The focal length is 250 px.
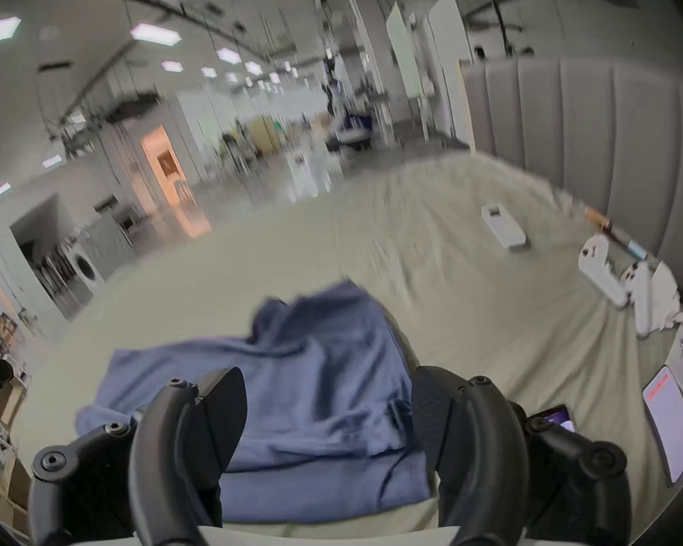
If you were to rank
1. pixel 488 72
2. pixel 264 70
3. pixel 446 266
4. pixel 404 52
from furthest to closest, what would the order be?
pixel 264 70 > pixel 404 52 > pixel 488 72 > pixel 446 266

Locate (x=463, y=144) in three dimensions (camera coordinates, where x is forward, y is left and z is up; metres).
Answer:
(2.631, -1.568, 1.607)

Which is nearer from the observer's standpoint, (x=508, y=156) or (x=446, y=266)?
(x=446, y=266)

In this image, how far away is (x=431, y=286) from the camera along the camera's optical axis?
43.4 centimetres

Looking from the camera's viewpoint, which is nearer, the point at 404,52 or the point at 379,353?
the point at 379,353

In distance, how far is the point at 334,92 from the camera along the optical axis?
316.8 centimetres

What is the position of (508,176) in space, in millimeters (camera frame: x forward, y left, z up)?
(685, -576, 323)

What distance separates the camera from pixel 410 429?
0.250m

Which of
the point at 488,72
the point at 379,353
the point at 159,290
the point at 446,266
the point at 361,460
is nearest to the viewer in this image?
the point at 361,460

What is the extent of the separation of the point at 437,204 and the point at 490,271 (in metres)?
0.344

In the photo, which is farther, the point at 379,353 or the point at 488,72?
the point at 488,72

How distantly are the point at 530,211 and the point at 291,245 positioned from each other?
0.697 metres

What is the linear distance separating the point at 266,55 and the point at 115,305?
286.11 inches

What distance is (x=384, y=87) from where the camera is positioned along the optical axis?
170.10 inches

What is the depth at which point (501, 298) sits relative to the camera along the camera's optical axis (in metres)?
0.358

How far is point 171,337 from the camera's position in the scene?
1.723 feet

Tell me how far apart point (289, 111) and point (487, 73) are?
606.9 centimetres

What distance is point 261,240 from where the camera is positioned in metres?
0.888

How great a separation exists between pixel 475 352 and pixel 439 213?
1.463 feet

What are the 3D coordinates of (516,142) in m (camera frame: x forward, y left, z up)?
(0.568, -0.545, 0.392)

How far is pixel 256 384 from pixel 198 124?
746.0cm

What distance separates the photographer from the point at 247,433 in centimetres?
29.1

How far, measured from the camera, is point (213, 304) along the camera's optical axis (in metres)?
0.601
